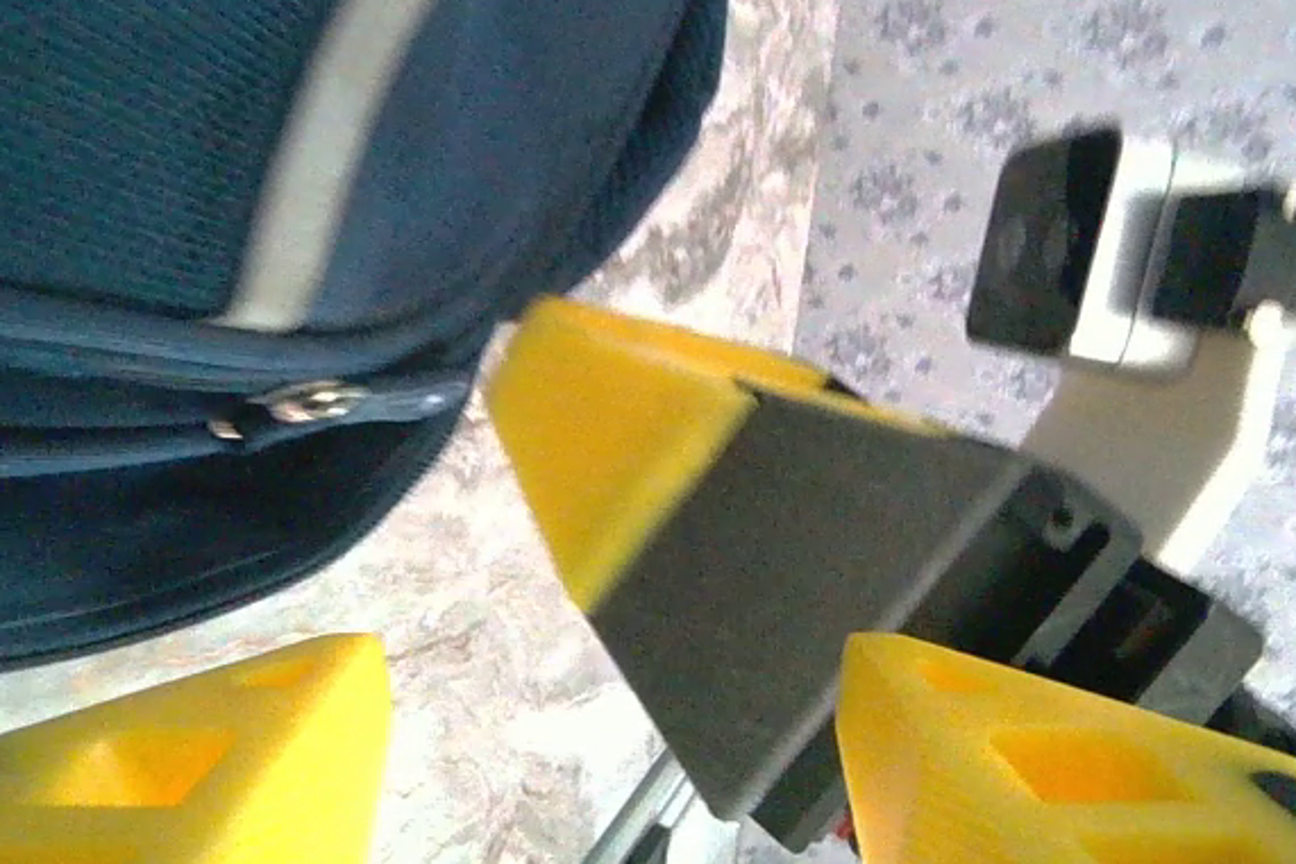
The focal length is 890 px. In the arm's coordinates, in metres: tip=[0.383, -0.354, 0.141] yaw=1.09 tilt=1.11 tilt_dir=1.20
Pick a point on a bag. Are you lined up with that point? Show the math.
Bag: at (255, 98)
Going straight down, the gripper lands at: (89, 496)
Offset right in the image ~ 0.008 m
Offset up in the image ~ 0.057 m
Image right, in the arm's axes = (cos(yaw), sin(yaw)) = (cos(1.09), sin(1.09)) = (0.462, 0.887)
Image up, in the arm's axes = (-sin(yaw), cos(yaw)) = (-0.887, 0.462)
Move = offset right * image right + offset up * image up = 0.008 * (0.462, 0.887) + 0.057 * (-0.887, 0.462) = (-0.047, 0.033) m
New position = tip + move = (0.383, -0.354) + (-0.047, 0.033) = (0.336, -0.321) m
Length of the move = sqrt((-0.047)**2 + 0.033**2) = 0.057 m
Lined up (within 0.02 m)? 0.057 >= 0.02, so no
